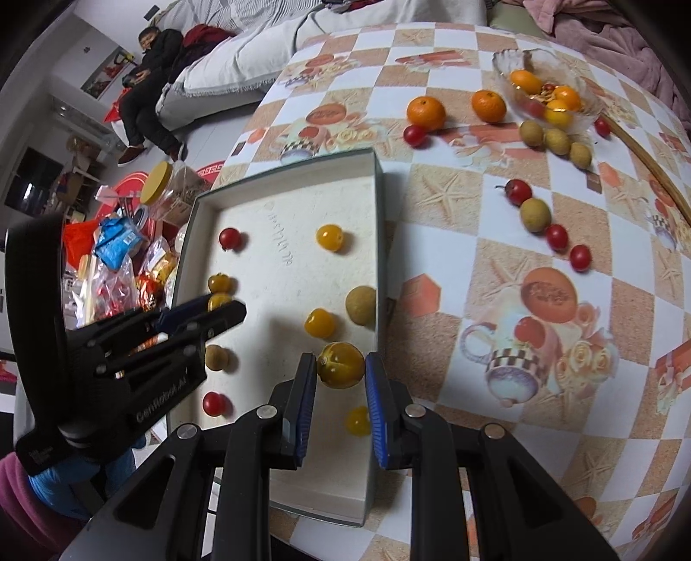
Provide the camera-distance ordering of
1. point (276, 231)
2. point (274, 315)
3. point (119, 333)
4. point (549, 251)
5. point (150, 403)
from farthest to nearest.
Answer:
point (276, 231)
point (274, 315)
point (549, 251)
point (119, 333)
point (150, 403)

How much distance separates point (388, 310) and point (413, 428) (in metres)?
0.129

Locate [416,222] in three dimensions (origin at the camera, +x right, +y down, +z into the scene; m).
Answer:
(0.062, -0.058, 0.201)

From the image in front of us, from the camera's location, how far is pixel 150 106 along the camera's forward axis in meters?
1.106

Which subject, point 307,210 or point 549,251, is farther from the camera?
point 307,210

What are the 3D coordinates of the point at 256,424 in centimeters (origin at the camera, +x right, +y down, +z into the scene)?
(-2.5, 3.9, 6.9)

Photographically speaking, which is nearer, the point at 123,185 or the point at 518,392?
the point at 518,392

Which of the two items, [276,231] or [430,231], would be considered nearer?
[430,231]

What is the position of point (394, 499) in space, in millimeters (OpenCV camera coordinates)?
(42, 158, 157)

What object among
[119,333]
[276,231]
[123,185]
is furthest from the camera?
[123,185]

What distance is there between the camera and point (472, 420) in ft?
0.509

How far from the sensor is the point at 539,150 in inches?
6.66

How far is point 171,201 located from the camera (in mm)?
456

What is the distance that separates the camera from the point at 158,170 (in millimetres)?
437

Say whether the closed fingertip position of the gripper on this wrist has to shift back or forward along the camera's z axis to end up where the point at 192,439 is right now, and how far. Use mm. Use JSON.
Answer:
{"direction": "back", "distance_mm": 71}

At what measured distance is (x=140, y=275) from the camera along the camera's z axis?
0.502 meters

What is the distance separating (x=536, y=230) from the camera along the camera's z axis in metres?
0.153

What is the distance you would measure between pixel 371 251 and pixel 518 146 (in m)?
0.180

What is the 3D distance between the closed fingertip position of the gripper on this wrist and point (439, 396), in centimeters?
8.7

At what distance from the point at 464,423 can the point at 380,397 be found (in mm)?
119

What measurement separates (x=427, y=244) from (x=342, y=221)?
7.5 cm

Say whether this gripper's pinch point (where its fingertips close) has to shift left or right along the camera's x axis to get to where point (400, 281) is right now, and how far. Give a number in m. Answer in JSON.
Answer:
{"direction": "right", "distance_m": 0.045}

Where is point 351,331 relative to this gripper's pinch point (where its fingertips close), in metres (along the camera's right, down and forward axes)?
(0.008, -0.009, 0.068)

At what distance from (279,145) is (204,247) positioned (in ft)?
0.498

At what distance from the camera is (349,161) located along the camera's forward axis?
20.9 cm

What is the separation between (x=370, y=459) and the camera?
144 millimetres

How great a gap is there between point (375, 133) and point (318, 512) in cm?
34.5
